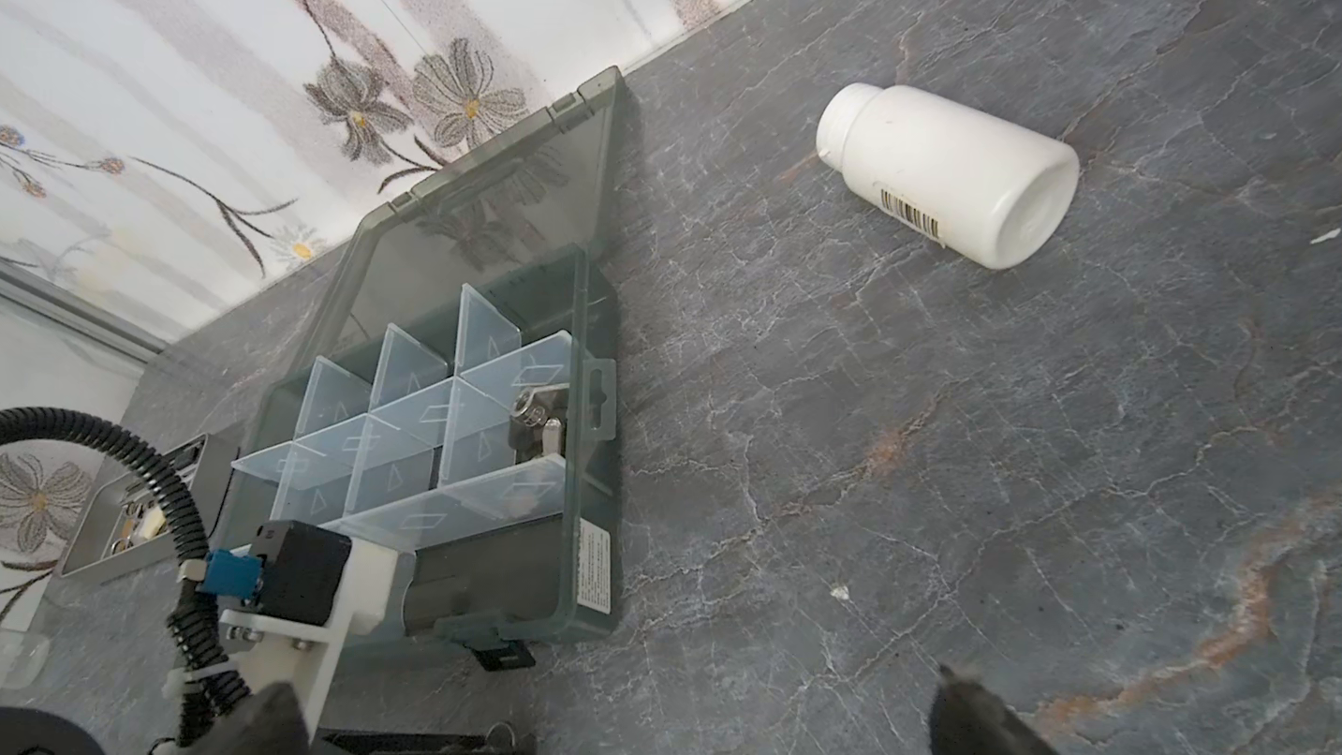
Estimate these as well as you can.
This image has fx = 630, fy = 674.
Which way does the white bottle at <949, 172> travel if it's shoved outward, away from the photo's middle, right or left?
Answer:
Right
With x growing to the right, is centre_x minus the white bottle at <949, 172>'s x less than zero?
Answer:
Yes
